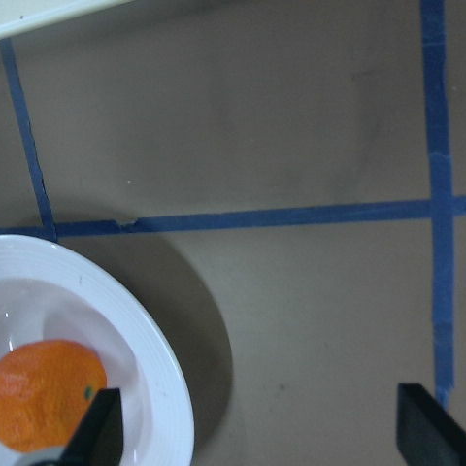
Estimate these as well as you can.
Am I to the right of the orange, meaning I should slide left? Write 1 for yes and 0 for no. 1
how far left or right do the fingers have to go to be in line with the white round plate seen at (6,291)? 164 millimetres to the left.
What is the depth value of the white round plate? 313 millimetres.
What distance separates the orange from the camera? About 275 millimetres.
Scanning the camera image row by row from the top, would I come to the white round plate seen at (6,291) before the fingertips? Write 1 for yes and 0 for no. 1.
